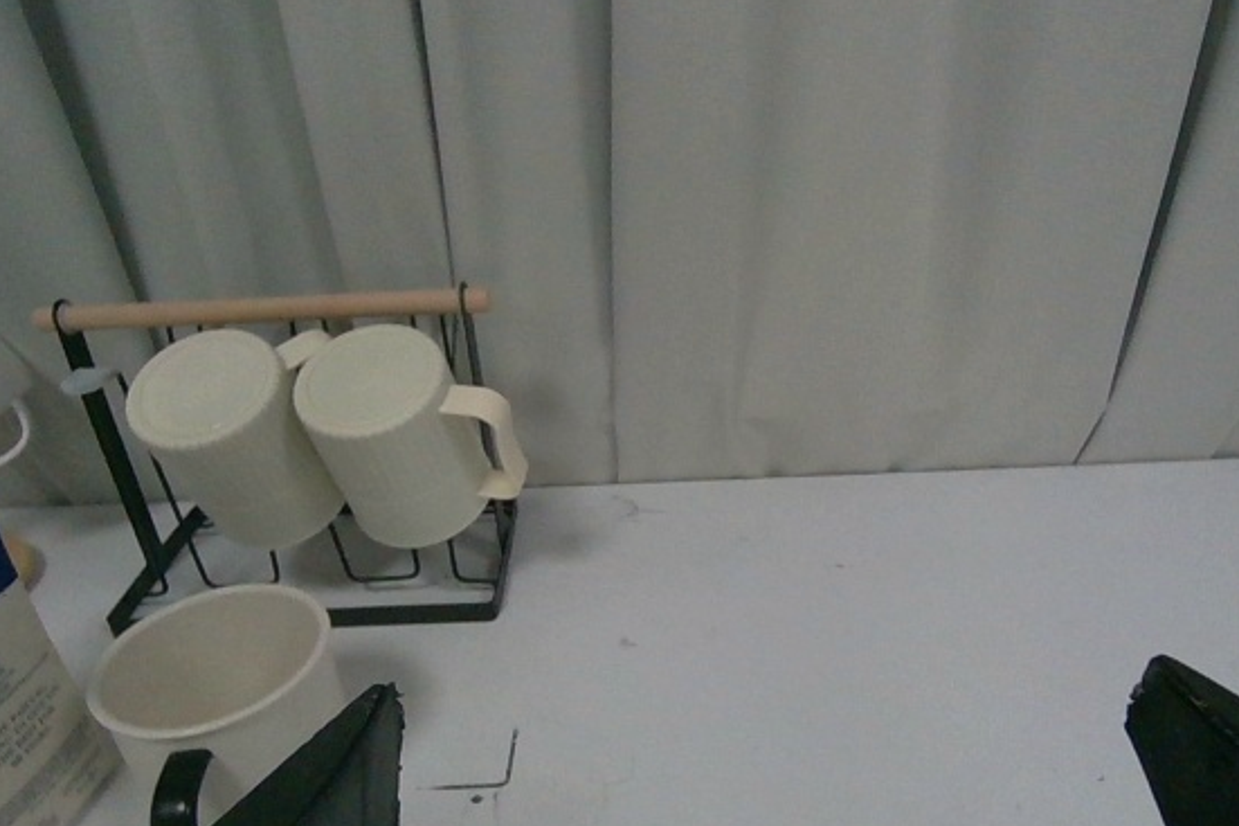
To tow the milk over to the cup, which way should the robot drag it, right or left? Right
To put the milk dead centre, is aiming the camera a bit more to the right the correct fix? No
For the longest reach from an image edge to the cup, should the arm enter from the left or right edge? Right
Were the photo printed and hung upside down on a wall, which of the cup or the milk would be seen nearer the ceiling? The milk
